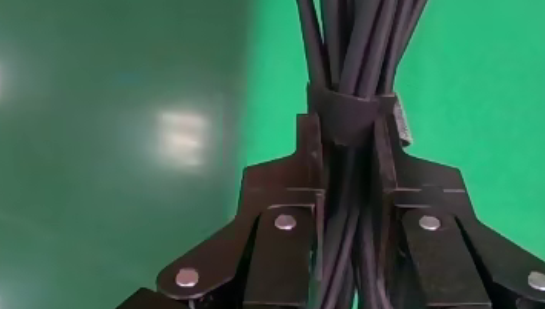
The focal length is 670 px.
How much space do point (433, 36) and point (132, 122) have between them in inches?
8.24

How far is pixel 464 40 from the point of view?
35.1cm

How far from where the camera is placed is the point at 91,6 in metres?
0.45

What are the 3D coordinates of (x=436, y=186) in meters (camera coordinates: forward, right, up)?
(0.134, 0.033, -0.006)

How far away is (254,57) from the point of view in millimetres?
395

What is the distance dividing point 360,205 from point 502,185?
223 millimetres

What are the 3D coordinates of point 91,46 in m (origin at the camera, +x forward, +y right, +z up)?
(0.459, -0.122, 0.073)

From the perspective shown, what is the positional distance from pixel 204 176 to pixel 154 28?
0.10m

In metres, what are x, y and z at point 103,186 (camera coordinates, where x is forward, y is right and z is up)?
(0.481, -0.118, -0.022)

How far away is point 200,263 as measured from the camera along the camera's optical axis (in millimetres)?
114

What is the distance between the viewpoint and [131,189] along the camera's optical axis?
46.8 centimetres

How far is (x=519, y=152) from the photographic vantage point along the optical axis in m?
0.35

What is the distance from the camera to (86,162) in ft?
1.59

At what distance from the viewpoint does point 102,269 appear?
50.0cm

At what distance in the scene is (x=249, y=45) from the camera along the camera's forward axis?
0.40m
